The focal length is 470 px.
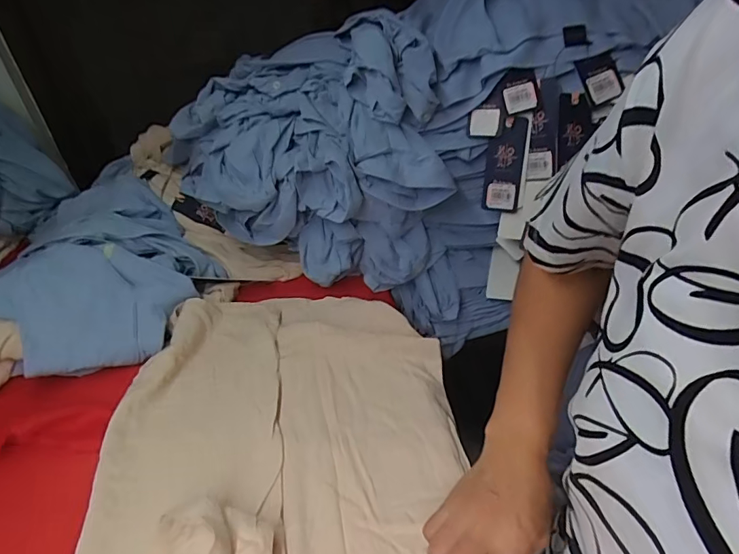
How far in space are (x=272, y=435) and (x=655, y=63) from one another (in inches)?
16.74

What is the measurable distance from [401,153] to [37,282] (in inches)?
18.07

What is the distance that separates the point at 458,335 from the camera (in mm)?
729

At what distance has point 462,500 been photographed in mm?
374

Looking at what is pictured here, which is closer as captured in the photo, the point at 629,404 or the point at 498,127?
the point at 629,404

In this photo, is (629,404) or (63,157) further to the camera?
(63,157)

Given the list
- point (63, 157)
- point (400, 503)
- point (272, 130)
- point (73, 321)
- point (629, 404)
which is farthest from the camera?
point (63, 157)

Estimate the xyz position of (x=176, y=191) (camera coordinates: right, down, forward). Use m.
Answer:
(-0.297, -0.131, 0.724)

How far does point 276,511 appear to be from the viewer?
40.5 cm

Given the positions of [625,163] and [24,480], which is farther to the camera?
[24,480]

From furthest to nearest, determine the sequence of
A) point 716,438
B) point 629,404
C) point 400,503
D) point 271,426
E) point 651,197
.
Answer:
point 271,426, point 400,503, point 651,197, point 629,404, point 716,438

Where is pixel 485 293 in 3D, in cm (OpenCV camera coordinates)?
(17.9, 2.6, 72.4)

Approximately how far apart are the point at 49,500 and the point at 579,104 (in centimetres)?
69.2

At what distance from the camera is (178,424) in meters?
0.479

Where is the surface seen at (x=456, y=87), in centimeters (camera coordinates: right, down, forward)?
(10.4, -22.8, 56.6)

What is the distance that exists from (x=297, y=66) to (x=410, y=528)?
0.544 m

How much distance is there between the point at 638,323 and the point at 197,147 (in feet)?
2.066

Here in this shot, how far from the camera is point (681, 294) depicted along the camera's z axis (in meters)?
0.209

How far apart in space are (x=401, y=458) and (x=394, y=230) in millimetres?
297

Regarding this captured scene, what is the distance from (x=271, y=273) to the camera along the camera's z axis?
2.252 feet

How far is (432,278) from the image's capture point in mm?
694

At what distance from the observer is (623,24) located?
54.0 centimetres

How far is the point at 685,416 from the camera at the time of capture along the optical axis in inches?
7.57
